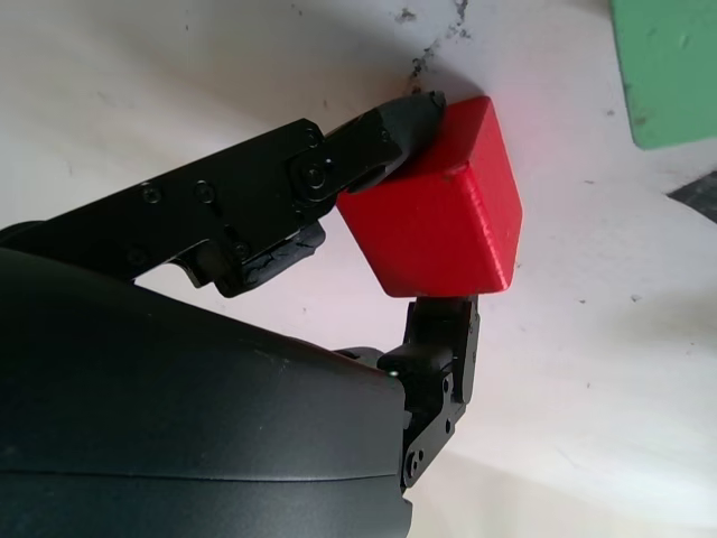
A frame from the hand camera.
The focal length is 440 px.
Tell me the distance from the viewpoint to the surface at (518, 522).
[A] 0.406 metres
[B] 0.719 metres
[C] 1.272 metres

B

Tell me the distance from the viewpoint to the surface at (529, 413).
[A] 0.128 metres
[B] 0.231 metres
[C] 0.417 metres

C

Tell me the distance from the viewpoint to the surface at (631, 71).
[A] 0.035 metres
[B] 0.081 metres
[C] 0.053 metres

B

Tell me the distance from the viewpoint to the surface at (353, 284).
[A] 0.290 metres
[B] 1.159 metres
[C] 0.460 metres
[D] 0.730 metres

A

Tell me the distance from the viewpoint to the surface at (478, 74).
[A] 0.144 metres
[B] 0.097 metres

A

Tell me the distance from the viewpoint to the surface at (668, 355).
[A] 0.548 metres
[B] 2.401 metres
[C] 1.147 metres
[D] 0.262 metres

D

